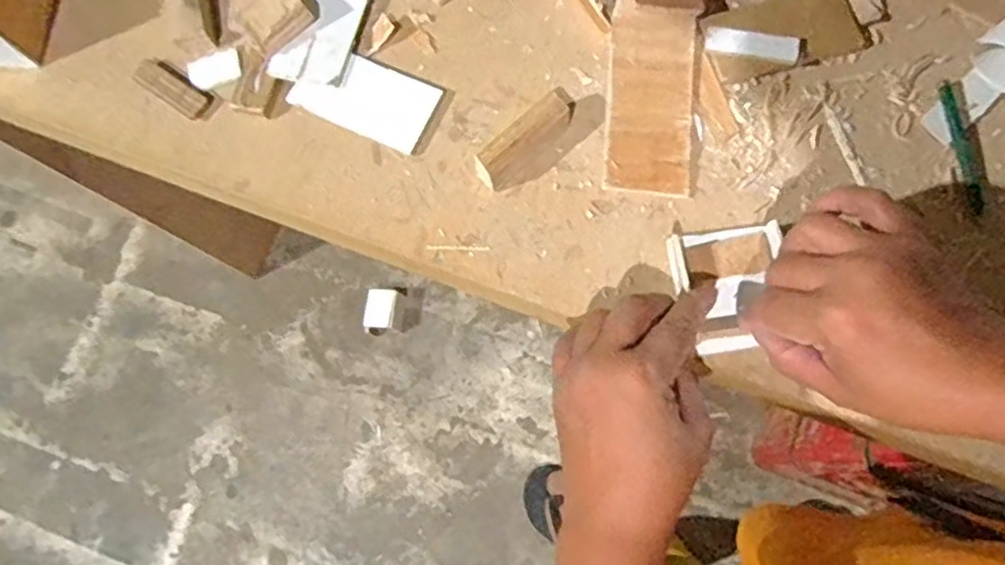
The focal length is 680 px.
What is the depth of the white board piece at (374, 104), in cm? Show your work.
Edges: (297, 82), (423, 135)
Actual size ≈ 9.3 cm
Size in the image = √((423 − 297)² + (135 − 82)²) = 137 px
Distance = focal length × actual size ÷ size in the image = 680 × 9.3 ÷ 137 = 46.2 cm
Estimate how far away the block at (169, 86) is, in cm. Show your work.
Edges: (140, 64), (206, 112)
Actual size ≈ 5.8 cm
Size in the image = √((206 − 140)² + (112 − 64)²) = 82 px
Distance = focal length × actual size ÷ size in the image = 680 × 5.8 ÷ 82 = 48.1 cm
